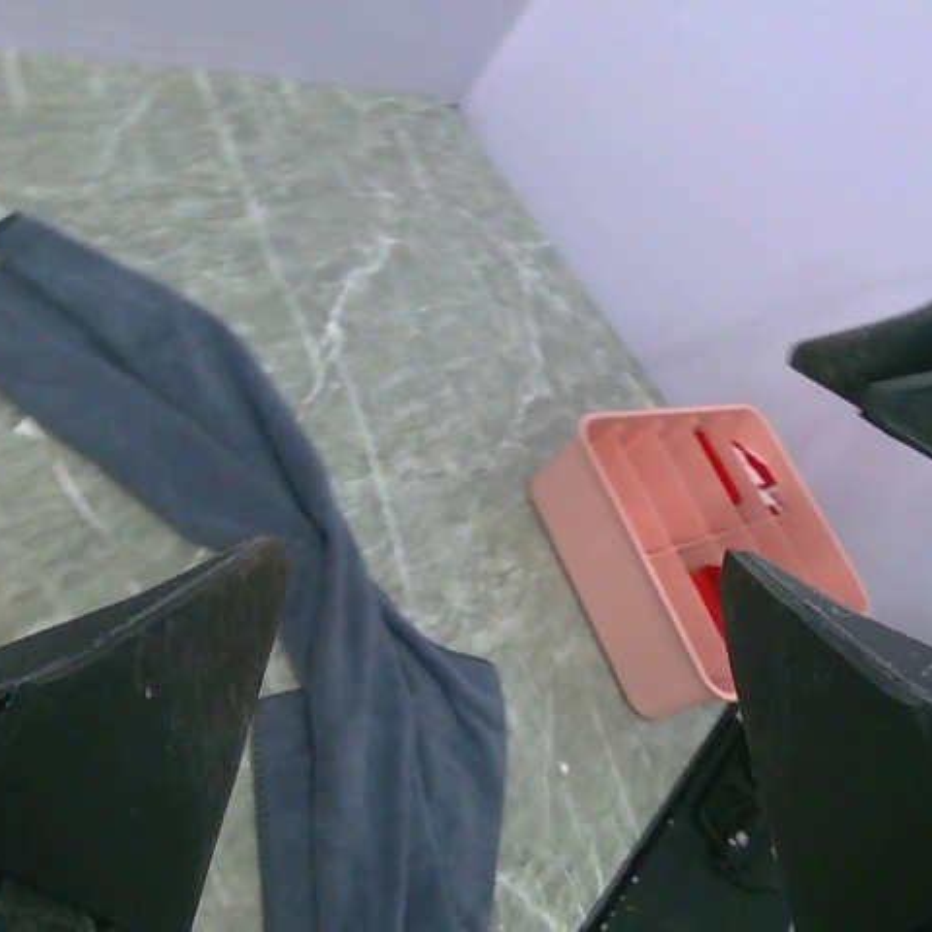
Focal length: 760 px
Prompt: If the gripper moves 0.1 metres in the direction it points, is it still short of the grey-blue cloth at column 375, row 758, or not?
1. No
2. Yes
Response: 1

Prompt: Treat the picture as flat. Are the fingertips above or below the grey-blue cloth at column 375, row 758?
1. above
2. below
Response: 1

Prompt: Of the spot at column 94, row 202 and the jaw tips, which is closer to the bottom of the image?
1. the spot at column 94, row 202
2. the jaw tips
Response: 2

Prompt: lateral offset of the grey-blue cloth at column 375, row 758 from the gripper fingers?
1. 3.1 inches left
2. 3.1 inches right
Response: 1

